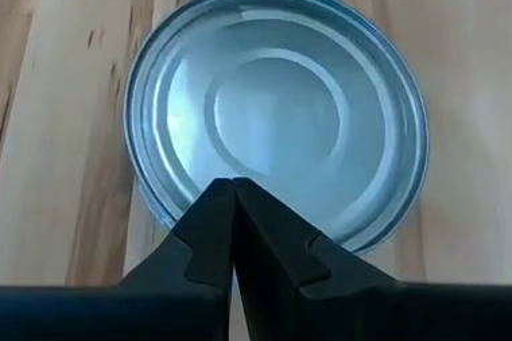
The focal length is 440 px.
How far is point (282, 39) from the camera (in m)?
0.134
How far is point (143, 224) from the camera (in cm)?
13.8
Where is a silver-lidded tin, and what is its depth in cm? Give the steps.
Position in the image: (275, 100)
Opposite edges: (126, 90), (427, 132)
Apparent size = sqrt((427 - 126)^2 + (132 - 90)^2) = 304 px
Real size ≈ 8.5 cm
Depth = focal length * real size / apparent size = 440 * 8.5 / 304 = 12.3 cm
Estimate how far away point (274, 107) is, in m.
0.131
